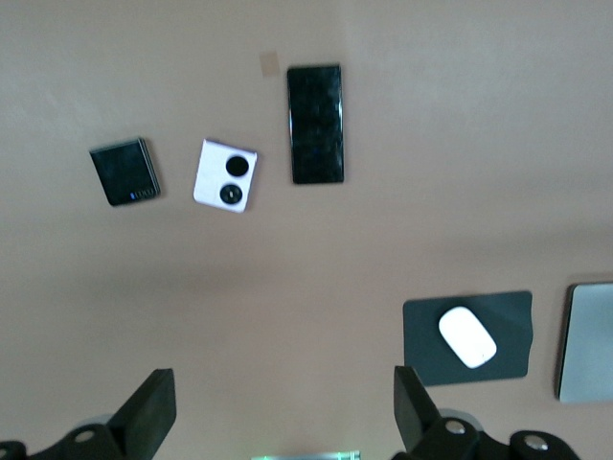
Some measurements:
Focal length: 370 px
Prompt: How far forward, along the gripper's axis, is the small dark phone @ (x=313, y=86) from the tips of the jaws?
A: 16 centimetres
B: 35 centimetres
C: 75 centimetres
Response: B

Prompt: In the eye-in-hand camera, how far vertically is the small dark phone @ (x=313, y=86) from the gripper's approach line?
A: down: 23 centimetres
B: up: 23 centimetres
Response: B

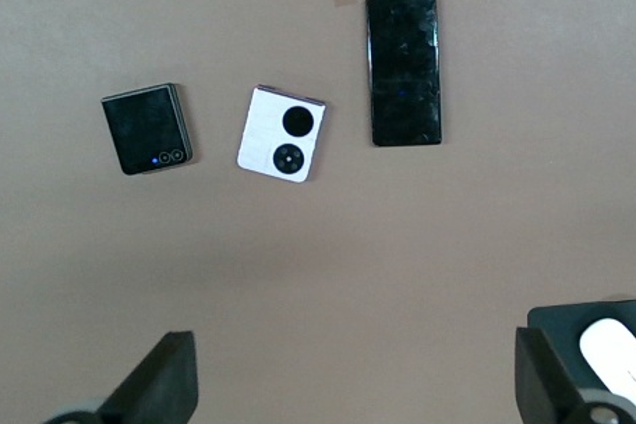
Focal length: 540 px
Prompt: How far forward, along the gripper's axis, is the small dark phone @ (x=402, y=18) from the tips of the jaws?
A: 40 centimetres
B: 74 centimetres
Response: A

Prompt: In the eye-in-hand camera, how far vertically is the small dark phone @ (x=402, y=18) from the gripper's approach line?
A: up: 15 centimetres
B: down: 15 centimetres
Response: A

